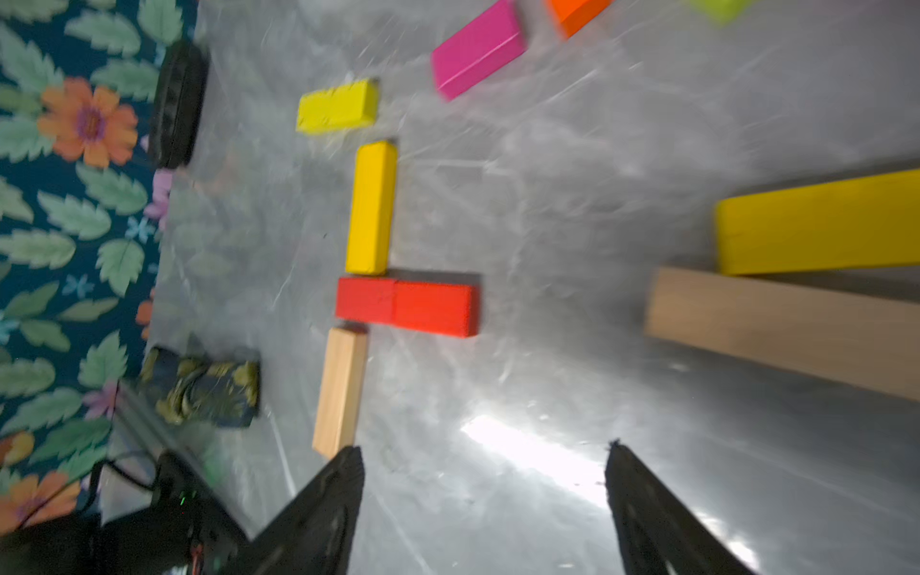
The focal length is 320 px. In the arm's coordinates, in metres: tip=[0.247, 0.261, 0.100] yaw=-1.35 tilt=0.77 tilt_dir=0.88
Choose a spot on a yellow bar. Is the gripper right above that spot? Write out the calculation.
Yellow bar: at (845, 224)
Going straight down, the gripper lands at: (558, 402)
Offset right in the image ~ 0.109 m
Offset up in the image ~ 0.074 m
Image right, in the arm's axes = (cos(yaw), sin(yaw)) = (cos(-1.35), sin(-1.35)) = (0.219, -0.976)
Image up, in the arm's axes = (-sin(yaw), cos(yaw)) = (0.976, 0.219)
Move = offset right * image right + offset up * image up = 0.109 * (0.219, -0.976) + 0.074 * (0.976, 0.219) = (0.096, -0.090) m
New position = tip + move = (0.247, 0.261) + (0.096, -0.090) = (0.343, 0.171) m
Length of the move = sqrt(0.096**2 + (-0.090)**2) = 0.132 m
Lined up (within 0.02 m)? 0.132 >= 0.02, so no
